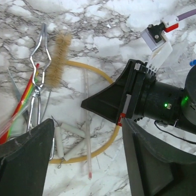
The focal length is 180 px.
Estimate the distance between the camera and the rainbow strip at x=21, y=104. A rough figure will do. -> 0.28 m
which of the point at x=148, y=79 and the point at x=29, y=15 does the camera see from farther away -> The point at x=29, y=15
Say the depth of the bristle brush at x=57, y=61. A rough figure will do. -> 0.29 m
